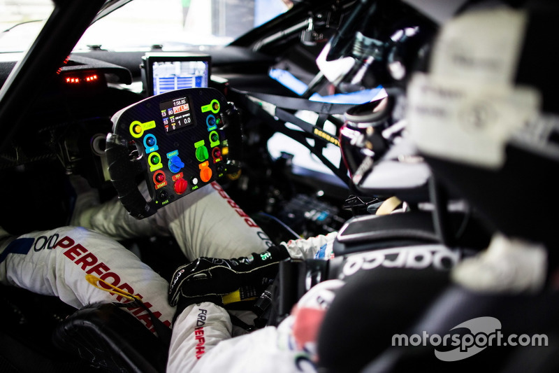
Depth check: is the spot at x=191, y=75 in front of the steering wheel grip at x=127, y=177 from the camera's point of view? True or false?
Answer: false
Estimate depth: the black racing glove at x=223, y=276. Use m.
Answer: approx. 0.807 m
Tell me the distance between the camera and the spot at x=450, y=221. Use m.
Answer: approx. 0.555 m
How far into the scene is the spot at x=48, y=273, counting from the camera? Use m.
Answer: approx. 0.828 m
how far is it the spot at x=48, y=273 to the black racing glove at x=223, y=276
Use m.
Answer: approx. 0.297 m
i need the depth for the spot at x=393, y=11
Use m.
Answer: approx. 0.663 m
